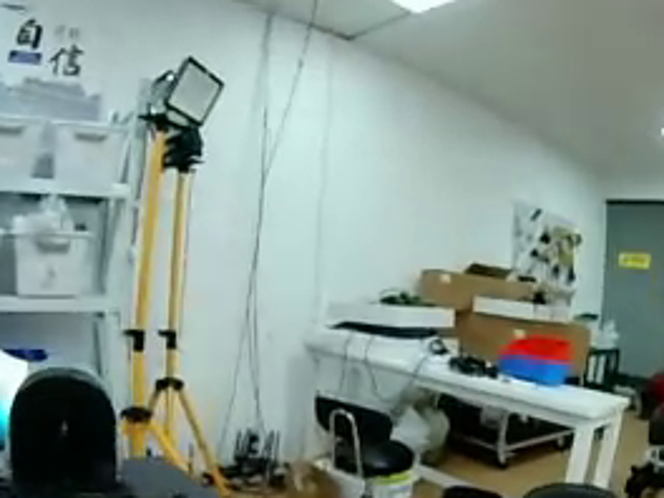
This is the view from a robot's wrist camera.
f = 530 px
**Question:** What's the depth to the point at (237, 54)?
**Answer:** 2.59 m

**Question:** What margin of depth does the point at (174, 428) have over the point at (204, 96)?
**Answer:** 0.47 m

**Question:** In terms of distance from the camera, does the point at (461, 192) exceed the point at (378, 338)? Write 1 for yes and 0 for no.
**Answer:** 1

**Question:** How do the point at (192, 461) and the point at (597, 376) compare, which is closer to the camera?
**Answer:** the point at (192, 461)

